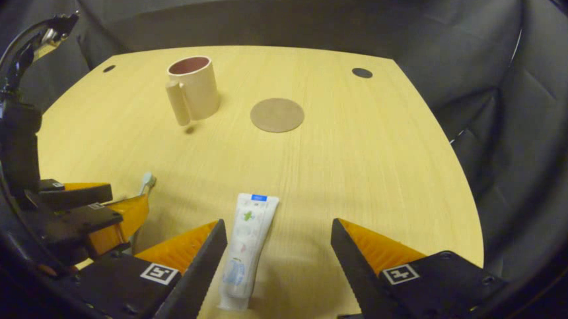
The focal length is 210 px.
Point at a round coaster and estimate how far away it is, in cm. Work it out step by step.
Pixel: (277, 115)
Opposite edges: (250, 115), (304, 115)
Apparent span = 304 - 250 = 54 px
Real span: about 8.9 cm
Distance = focal length * real span / apparent span = 210 * 8.9 / 54 = 34.6 cm
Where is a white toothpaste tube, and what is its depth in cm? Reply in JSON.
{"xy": [256, 205], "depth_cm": 22.3}
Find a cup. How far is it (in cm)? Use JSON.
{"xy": [191, 86], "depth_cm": 28.8}
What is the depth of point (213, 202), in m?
0.229
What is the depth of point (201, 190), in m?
0.240
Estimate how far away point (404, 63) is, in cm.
55.8
